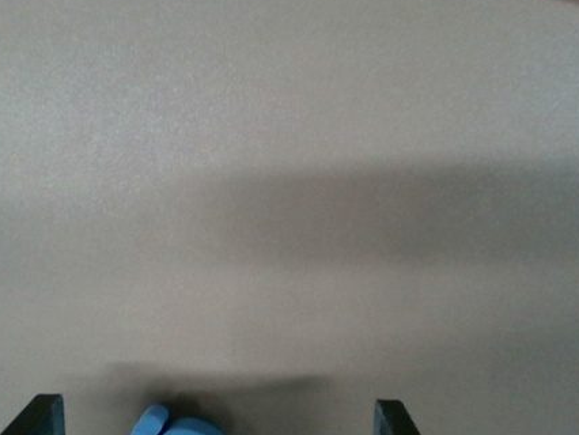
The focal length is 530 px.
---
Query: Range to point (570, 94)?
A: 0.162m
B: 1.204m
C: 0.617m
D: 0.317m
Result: A
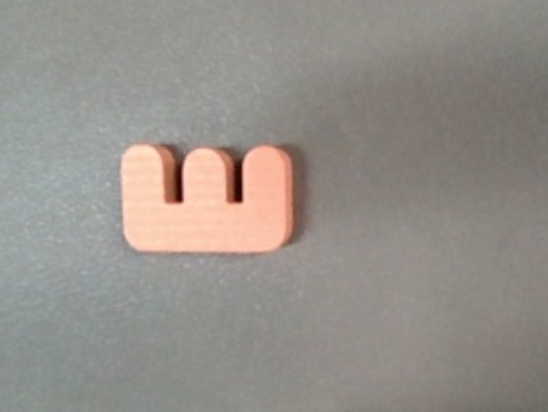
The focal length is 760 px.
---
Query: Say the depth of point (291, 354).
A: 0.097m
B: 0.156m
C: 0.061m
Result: B
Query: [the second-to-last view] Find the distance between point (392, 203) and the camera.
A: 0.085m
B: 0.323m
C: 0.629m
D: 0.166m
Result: D
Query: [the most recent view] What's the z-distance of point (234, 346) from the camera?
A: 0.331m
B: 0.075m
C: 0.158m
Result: C
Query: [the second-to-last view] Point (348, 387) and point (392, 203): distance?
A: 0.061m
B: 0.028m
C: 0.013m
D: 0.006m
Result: A
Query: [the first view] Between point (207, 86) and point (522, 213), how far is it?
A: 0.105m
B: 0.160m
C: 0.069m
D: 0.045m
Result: A
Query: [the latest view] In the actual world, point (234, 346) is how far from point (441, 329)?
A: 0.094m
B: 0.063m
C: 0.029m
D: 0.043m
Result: D
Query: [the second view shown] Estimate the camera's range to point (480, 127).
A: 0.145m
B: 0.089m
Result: A
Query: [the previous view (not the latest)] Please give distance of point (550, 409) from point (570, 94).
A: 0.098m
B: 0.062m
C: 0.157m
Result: A
